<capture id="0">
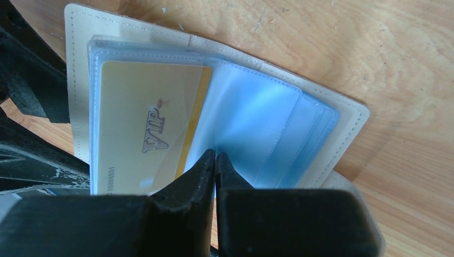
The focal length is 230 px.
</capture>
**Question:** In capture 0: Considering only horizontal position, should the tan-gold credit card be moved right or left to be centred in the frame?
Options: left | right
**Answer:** right

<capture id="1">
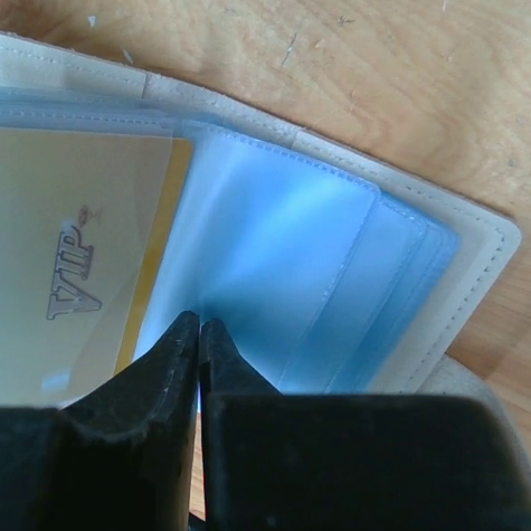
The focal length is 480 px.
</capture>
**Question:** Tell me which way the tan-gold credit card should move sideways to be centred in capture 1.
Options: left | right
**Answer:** right

